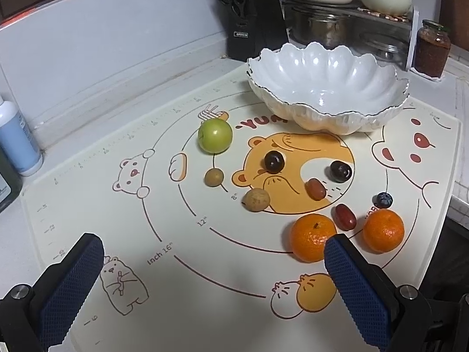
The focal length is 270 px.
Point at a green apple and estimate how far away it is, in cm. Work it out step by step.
Location: (214, 136)
Edges: (211, 117), (219, 154)
Size in the image = √((219 − 211)² + (154 − 117)²) = 38 px
True size ≈ 5.1 cm
Distance = focal length × true size / size in the image = 270 × 5.1 / 38 = 36.2 cm
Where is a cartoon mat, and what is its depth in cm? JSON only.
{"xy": [199, 299], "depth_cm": 22.6}
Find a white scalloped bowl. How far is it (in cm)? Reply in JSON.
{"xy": [326, 86], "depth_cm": 48.3}
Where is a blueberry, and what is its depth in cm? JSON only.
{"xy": [384, 199], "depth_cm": 26.4}
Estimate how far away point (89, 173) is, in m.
0.380
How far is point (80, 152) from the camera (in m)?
0.425
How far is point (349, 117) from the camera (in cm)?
30.4
